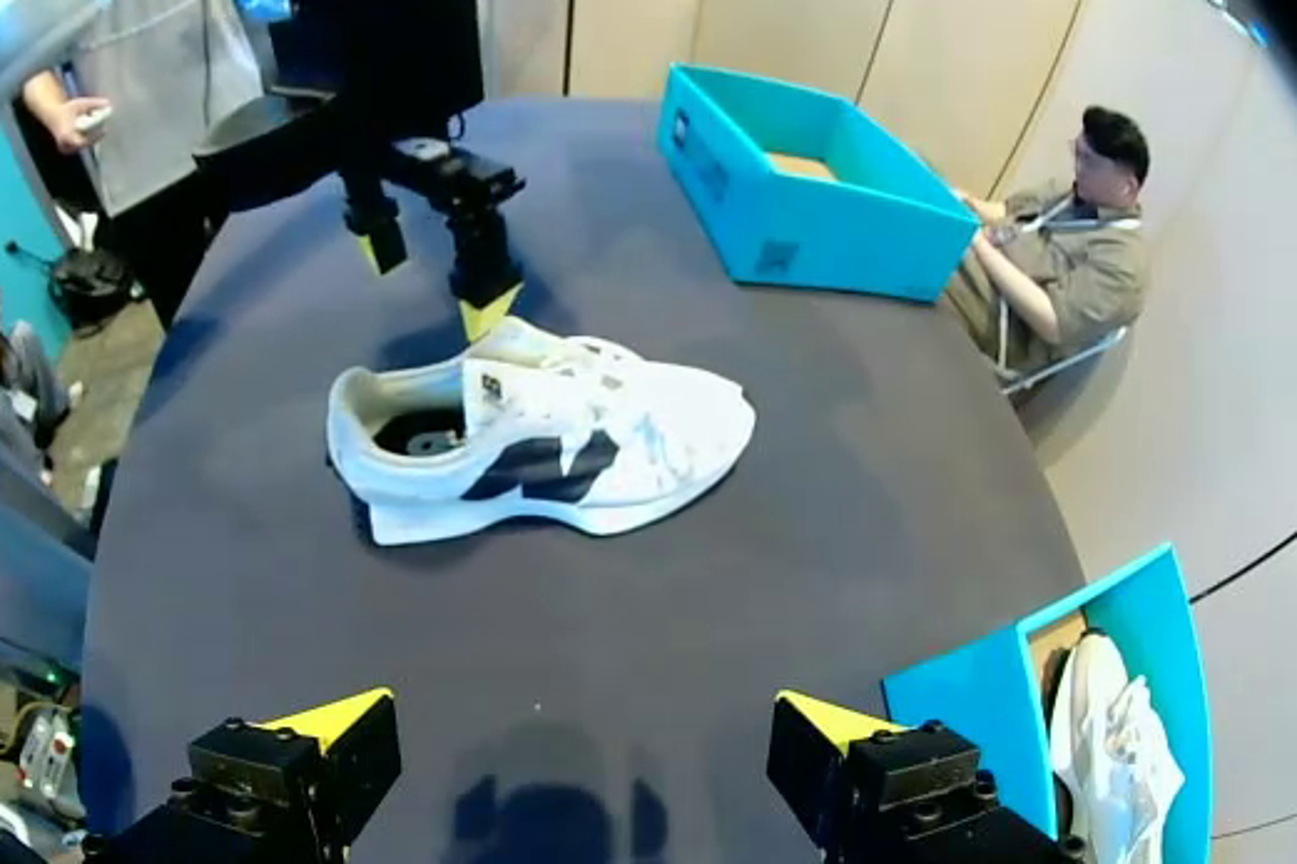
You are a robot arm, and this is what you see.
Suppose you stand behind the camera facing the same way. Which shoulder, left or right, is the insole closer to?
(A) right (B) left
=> (B)
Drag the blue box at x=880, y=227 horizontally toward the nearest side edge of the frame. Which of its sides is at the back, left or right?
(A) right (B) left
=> (B)
